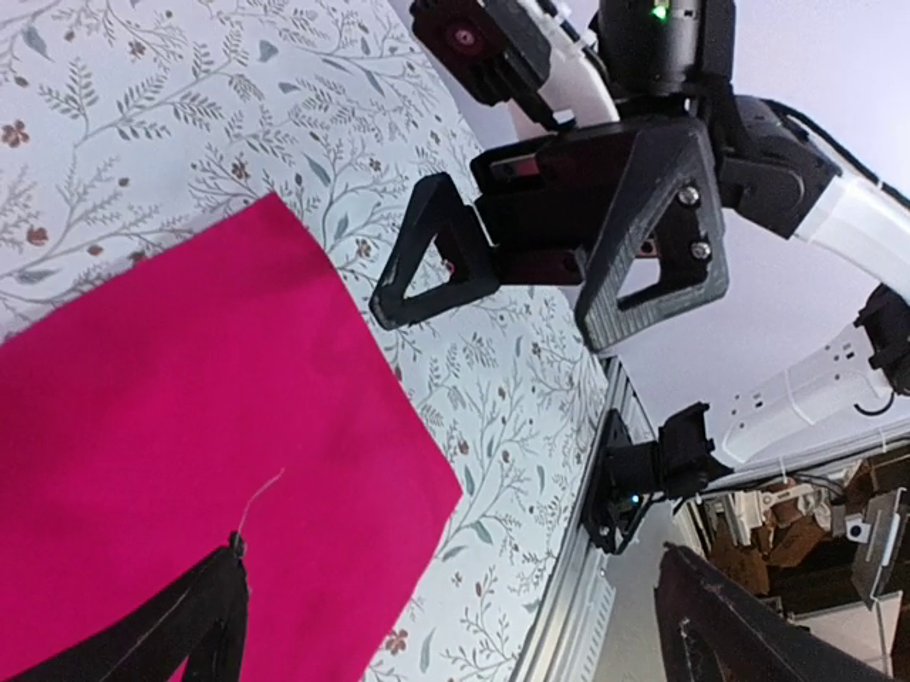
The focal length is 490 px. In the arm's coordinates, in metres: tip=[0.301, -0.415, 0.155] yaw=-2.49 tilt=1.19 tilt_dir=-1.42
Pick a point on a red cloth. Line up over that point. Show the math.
Red cloth: pixel (219, 368)
Going straight down, the gripper lands at: (193, 558)
Gap right in the image ~ -0.001 m
Gap up in the image ~ 0.093 m
Image right, in the arm's axes = (cos(yaw), sin(yaw)) = (cos(-2.49), sin(-2.49)) = (-0.795, -0.606)
Image up, in the arm's axes = (-sin(yaw), cos(yaw)) = (0.606, -0.795)
Move = gap right * image right + gap up * image up = -0.001 * (-0.795, -0.606) + 0.093 * (0.606, -0.795) = (0.057, -0.073) m
Target = tip + move = (0.301, -0.415) + (0.057, -0.073) = (0.358, -0.488) m
Distance to move = sqrt(0.057**2 + (-0.073)**2) = 0.093 m
Lined up to begin with (within 0.02 m)? 0.093 >= 0.02, so no
